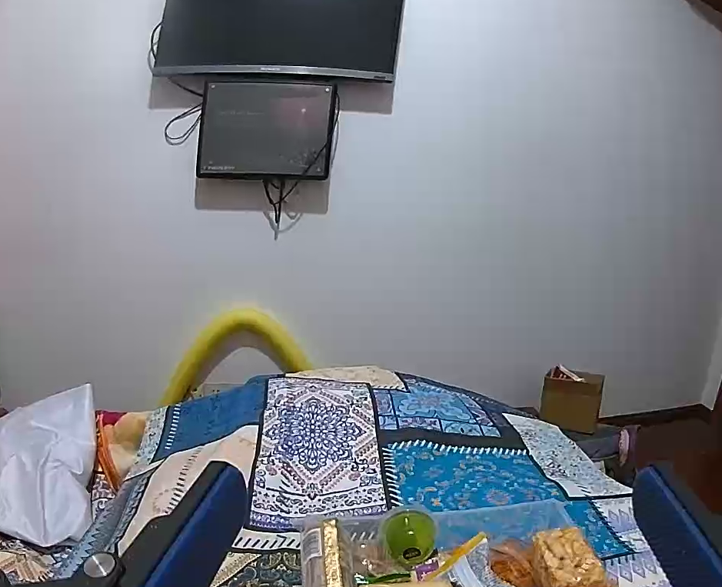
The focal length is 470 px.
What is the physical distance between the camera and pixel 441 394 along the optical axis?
31.45 inches

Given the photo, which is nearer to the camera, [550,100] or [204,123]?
[204,123]

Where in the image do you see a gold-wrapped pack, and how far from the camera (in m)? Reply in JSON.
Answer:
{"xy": [329, 581], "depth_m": 0.294}

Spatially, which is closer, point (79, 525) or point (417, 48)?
point (79, 525)

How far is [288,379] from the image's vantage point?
2.491 feet

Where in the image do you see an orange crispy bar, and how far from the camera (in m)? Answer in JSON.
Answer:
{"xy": [567, 565], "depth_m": 0.302}

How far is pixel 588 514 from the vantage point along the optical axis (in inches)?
19.05

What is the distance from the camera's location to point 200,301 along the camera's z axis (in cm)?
144.0

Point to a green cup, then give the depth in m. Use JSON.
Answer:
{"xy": [407, 532], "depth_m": 0.384}

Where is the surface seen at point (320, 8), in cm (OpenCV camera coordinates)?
(-15.2, -83.6, 121.4)

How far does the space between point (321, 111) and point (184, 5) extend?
55.8 centimetres

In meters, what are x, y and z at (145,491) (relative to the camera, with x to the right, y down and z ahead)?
(-0.297, 0.251, 0.545)

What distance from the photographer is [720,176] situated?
63.31 inches

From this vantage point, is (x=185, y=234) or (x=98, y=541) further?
(x=185, y=234)

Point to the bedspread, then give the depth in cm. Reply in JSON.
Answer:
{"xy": [464, 481], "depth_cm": 54.6}

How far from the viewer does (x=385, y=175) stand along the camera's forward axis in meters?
1.435

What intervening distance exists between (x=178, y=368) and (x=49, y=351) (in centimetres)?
50.0

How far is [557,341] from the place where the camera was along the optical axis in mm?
1665

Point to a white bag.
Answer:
(21, 469)

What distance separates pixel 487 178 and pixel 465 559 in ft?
4.381

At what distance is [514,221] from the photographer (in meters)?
1.528

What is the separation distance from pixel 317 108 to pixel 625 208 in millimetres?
1176
